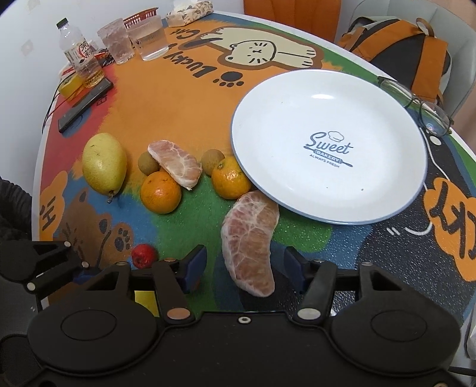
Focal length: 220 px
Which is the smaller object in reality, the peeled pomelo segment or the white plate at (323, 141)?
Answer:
the peeled pomelo segment
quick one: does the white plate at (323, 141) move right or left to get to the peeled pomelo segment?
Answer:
left
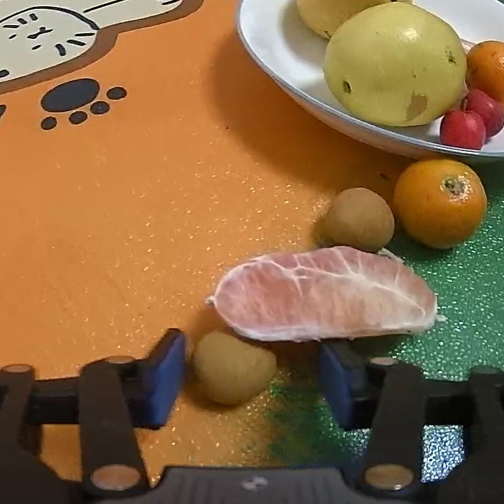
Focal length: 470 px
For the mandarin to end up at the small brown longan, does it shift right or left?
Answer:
left
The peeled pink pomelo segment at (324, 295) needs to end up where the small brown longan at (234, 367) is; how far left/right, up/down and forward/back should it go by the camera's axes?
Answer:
left 2.9 cm; down 2.2 cm; back 0.8 cm
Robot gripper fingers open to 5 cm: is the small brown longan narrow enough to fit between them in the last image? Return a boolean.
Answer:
true
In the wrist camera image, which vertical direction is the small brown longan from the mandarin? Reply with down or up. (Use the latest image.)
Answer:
down
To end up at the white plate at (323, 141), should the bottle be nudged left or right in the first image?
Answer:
right
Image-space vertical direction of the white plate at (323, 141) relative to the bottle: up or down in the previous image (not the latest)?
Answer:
down
